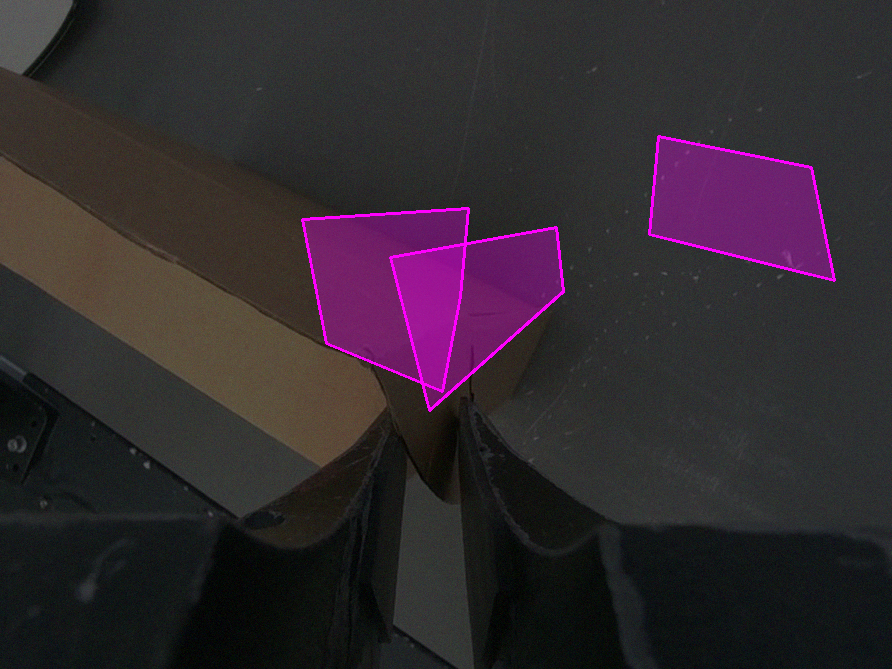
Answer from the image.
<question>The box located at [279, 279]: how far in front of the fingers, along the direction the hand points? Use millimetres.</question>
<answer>The box located at [279, 279] is 35 mm ahead.</answer>
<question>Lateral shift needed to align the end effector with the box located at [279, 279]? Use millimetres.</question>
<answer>I'd say 45 mm left.</answer>
